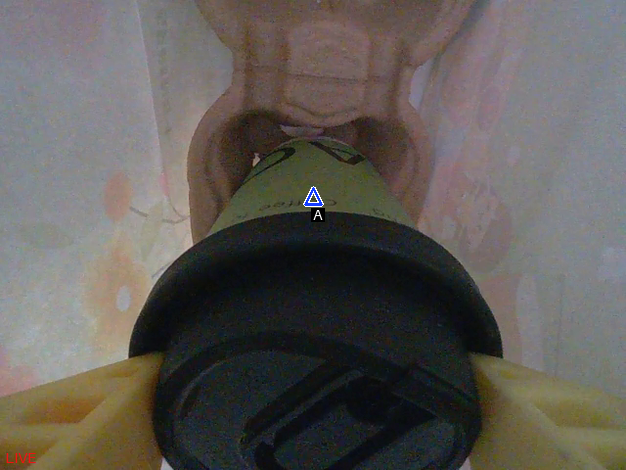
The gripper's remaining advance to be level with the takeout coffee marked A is 0.9 inches.
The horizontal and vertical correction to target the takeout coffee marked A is 0.0 inches to the left and 1.5 inches up.
